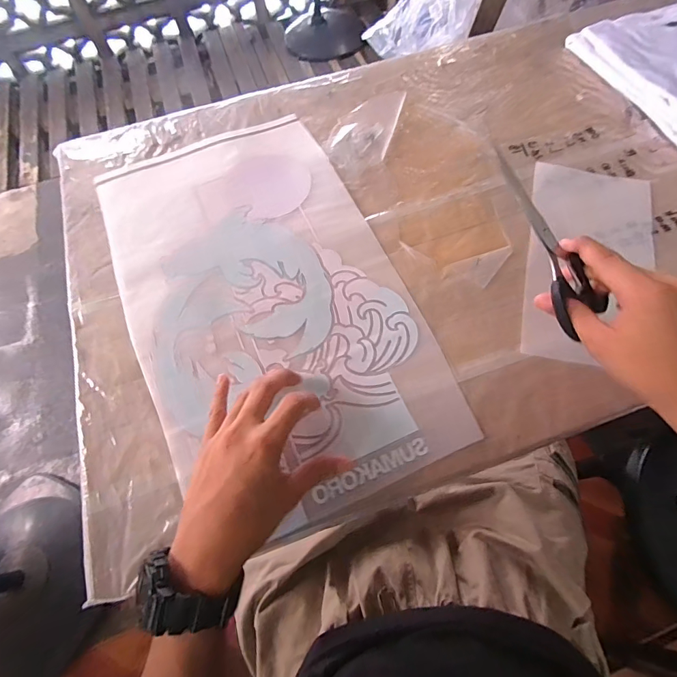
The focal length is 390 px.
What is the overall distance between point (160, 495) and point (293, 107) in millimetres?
501

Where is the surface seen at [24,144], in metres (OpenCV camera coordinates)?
(-1.432, -0.887, 1.758)

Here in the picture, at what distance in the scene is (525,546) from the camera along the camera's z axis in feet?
1.626

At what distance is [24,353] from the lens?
1314 mm

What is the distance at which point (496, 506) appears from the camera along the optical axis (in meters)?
0.544

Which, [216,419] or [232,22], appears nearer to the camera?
[216,419]

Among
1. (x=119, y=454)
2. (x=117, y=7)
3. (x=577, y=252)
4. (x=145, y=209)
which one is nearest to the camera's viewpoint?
(x=577, y=252)

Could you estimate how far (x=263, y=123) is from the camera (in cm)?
52.1

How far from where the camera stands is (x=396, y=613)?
473 mm

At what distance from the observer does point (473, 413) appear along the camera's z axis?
0.346m

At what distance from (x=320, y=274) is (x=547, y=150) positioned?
32.8 cm

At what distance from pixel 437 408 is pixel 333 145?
0.353 metres

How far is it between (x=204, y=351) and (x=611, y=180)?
0.495 m

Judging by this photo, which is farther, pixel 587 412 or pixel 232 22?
pixel 232 22

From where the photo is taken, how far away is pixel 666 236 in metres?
0.414

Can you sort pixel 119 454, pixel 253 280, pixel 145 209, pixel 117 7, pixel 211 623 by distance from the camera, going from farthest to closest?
pixel 117 7, pixel 145 209, pixel 253 280, pixel 119 454, pixel 211 623

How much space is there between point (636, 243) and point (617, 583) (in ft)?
3.179

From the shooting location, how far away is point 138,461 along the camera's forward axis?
349 mm

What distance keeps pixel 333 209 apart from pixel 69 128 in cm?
198.8

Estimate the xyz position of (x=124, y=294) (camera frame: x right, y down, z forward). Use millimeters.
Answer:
(-231, -48, 416)

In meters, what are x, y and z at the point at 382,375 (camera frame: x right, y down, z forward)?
(0.042, 0.035, 0.367)

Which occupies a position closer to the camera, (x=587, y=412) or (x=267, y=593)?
(x=587, y=412)

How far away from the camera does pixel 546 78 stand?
0.534m
